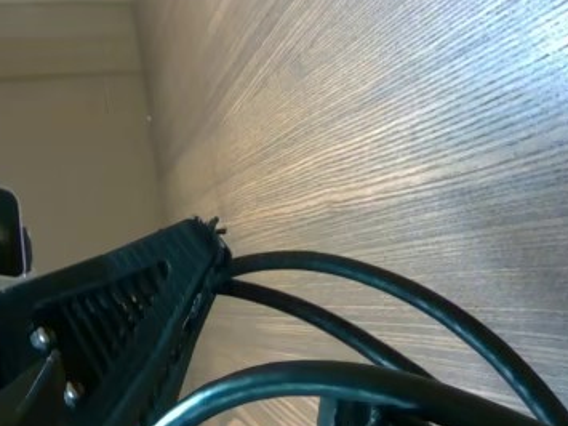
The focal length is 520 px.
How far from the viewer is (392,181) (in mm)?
264

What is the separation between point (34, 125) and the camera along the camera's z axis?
674mm

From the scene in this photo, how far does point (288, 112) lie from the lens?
1.149 ft

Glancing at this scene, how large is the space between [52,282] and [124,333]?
0.030 m

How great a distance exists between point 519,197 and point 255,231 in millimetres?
256

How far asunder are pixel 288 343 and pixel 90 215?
410mm

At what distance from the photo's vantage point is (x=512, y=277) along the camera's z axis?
0.211 meters

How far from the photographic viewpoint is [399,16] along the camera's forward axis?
0.796 feet

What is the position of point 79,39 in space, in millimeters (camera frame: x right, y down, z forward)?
(-293, -250, 702)

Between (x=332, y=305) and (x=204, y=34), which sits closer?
(x=332, y=305)

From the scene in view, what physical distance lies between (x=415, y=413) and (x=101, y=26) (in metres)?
0.759

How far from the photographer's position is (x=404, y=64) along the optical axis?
24.4cm

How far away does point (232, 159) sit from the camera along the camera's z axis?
456 millimetres

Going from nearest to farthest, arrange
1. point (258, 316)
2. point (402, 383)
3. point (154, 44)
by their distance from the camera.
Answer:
point (402, 383) < point (258, 316) < point (154, 44)

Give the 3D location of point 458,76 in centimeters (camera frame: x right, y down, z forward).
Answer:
(6.8, -5.5, 21.8)

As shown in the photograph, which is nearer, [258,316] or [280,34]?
[280,34]

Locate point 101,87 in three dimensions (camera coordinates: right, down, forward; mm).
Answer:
(-262, -181, 711)

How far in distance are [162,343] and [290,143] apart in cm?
22.4

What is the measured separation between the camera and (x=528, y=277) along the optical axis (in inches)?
8.06

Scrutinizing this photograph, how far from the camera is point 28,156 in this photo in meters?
0.669

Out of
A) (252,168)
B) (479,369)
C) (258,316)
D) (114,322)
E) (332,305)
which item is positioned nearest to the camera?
(114,322)

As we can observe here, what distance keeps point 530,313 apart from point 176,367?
5.15 inches

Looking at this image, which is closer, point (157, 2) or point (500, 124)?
point (500, 124)
